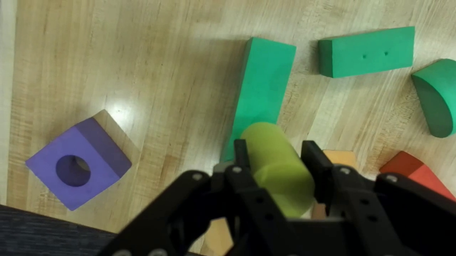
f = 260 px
1. Estimate the small green block located at [374, 52]'s real width, not how big it looks in the image. Give it in mm. Leave out the unit.
37
